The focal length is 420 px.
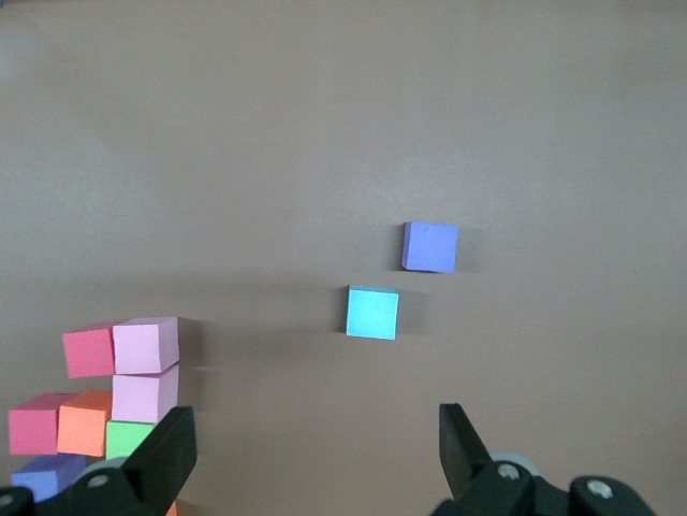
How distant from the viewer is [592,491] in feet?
0.31

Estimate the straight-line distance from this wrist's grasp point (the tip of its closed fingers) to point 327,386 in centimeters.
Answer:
43.8

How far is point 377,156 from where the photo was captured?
56.7 cm

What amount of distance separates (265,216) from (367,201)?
0.465 ft

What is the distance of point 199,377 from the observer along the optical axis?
58.7 cm

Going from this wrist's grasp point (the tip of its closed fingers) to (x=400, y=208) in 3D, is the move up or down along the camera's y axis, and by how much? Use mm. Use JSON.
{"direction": "up", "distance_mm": 131}

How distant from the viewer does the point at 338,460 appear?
23.28 inches

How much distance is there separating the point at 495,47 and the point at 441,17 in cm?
8.3

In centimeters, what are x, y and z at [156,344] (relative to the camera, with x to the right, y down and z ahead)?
(-24.0, 10.7, 52.4)

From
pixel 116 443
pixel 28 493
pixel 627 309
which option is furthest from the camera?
pixel 627 309

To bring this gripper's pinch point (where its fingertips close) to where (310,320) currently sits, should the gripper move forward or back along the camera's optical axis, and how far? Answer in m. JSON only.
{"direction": "forward", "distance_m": 0.416}

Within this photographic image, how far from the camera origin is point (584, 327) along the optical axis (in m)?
0.57

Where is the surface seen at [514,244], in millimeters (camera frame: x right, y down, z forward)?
(233, -21, 570)

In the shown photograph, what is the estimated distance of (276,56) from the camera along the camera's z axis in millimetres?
561

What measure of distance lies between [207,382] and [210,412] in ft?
0.14

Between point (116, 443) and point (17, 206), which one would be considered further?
point (17, 206)

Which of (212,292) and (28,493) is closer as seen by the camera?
(28,493)

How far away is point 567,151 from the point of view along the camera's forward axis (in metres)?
0.56

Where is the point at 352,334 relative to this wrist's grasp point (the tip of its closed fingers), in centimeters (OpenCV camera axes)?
(2.0, 3.4, 35.8)

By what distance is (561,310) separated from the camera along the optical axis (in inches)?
22.58

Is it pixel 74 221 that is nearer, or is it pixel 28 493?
pixel 28 493

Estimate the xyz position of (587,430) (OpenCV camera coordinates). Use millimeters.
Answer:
(343, 242, 583)

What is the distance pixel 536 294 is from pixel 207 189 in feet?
1.56

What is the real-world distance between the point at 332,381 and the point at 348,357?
0.04 metres

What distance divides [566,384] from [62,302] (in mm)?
721

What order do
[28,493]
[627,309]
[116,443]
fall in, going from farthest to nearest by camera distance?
[627,309] → [116,443] → [28,493]

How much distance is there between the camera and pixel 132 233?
57.8 cm
